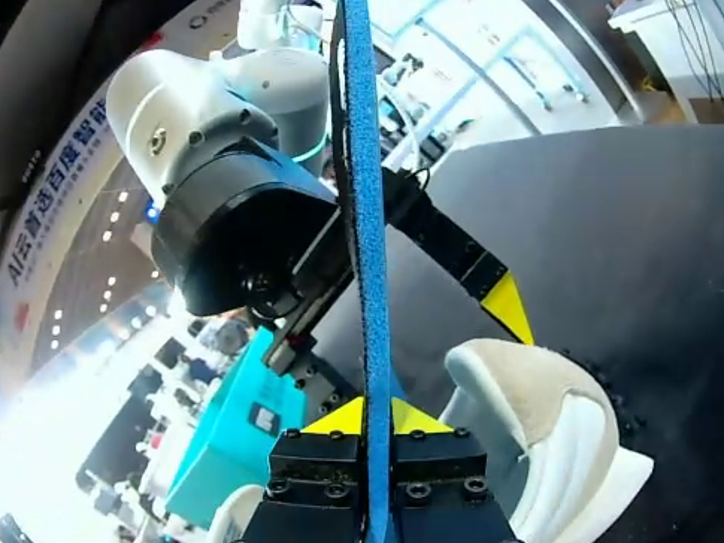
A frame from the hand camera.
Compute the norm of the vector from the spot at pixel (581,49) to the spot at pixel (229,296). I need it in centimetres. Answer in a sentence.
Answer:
The distance of the spot at pixel (581,49) from the spot at pixel (229,296) is about 202.2 cm.
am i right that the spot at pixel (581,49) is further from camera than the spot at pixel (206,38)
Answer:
No.
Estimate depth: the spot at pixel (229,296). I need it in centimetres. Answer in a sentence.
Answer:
The camera is separated from the spot at pixel (229,296) by 12.2 cm.
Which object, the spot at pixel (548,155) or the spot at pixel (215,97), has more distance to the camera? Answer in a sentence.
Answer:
Of the spot at pixel (548,155) and the spot at pixel (215,97), the more remote from the camera is the spot at pixel (548,155).
